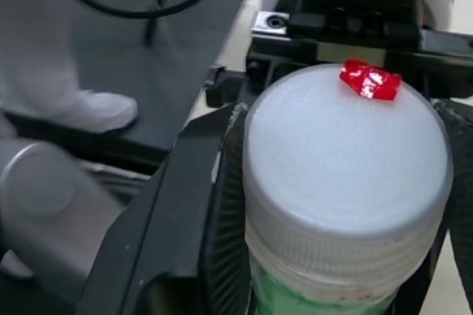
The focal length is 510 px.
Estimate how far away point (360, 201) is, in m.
0.080
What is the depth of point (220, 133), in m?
0.085
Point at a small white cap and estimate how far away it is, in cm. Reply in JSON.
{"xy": [348, 171], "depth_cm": 8.4}
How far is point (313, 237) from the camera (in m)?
0.078
